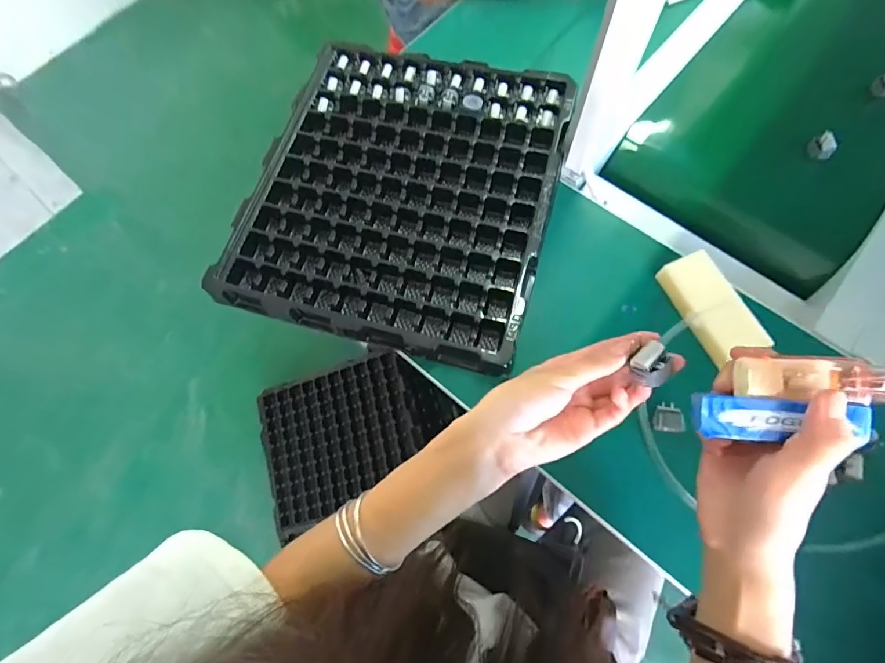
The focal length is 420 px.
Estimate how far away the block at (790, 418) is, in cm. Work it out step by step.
Endpoints: (691, 414), (873, 428)
True span: about 10.1 cm
Apparent span = sqrt((873 - 691)^2 + (428 - 414)^2) = 183 px
Distance = focal length * true span / apparent span = 420 * 10.1 / 183 = 23.2 cm
